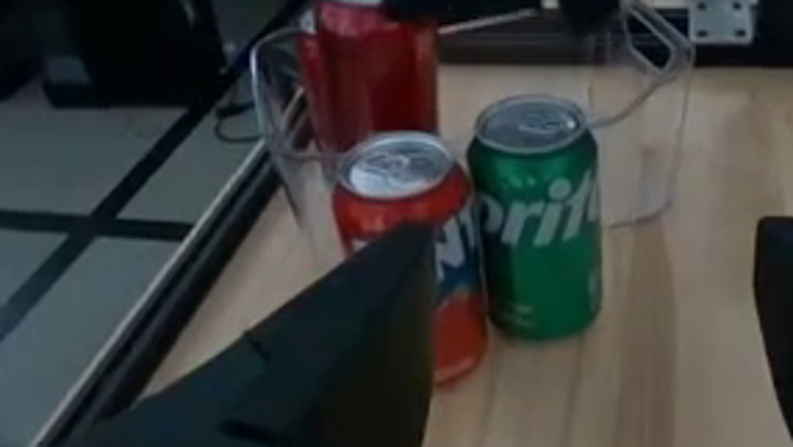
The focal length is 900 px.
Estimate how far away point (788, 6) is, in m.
0.710
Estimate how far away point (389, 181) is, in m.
0.411
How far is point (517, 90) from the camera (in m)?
0.723
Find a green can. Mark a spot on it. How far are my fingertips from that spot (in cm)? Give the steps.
Where the fingertips would meet: at (586, 262), depth ≈ 11.0 cm
Green can: at (530, 156), depth ≈ 42.2 cm
Ahead = object depth − fingertip depth = 42.2 − 11.0 = 31.2 cm
Right of the fingertips ≈ 0.3 cm
Down from the fingertips ≈ 0.5 cm
Distance = √(ahead² + right² + down²) = √(31.2² + 0.3² + 0.5²) = 31.2 cm
